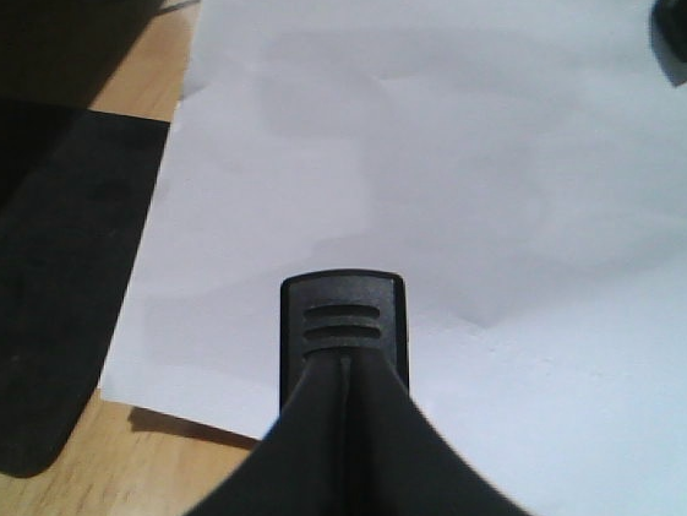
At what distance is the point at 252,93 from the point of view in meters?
0.303

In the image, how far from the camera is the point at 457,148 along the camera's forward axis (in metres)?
0.287

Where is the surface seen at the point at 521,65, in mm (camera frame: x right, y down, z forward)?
(85, -92, 287)

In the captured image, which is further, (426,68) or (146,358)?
(426,68)

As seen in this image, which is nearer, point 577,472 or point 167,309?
point 577,472

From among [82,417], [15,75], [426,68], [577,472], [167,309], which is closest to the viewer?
[577,472]

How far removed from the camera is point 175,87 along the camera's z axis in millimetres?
361

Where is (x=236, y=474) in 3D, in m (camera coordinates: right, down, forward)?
(-0.013, 0.027, 0.075)

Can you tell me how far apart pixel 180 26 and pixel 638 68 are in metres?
0.280

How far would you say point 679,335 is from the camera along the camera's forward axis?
22.3cm

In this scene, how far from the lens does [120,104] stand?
1.179 feet

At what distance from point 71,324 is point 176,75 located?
176 mm

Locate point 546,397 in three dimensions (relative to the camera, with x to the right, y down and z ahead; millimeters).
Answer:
(72, 50, 217)

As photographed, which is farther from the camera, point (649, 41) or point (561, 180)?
point (649, 41)

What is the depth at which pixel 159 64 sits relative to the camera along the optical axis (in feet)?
1.243

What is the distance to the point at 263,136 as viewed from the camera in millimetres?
308

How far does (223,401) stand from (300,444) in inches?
6.34

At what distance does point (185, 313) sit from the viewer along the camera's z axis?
25.9cm

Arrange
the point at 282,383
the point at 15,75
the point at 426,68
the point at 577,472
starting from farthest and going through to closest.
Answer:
the point at 15,75 → the point at 426,68 → the point at 577,472 → the point at 282,383

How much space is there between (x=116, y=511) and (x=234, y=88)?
19.4 cm

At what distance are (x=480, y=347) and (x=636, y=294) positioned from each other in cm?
6.4

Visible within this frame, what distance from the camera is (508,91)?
29.7cm

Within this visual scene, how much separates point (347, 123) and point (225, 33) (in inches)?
2.90
